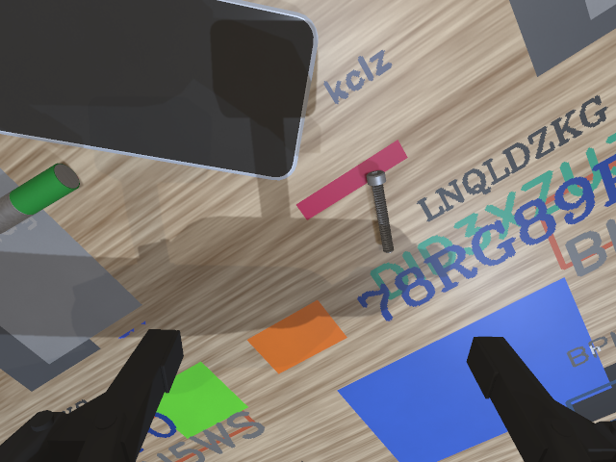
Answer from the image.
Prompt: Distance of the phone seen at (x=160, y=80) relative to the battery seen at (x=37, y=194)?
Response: Roughly 8.1 cm.

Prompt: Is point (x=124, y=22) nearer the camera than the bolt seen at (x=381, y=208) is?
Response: Yes.

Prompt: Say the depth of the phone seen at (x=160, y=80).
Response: Roughly 16.0 cm.

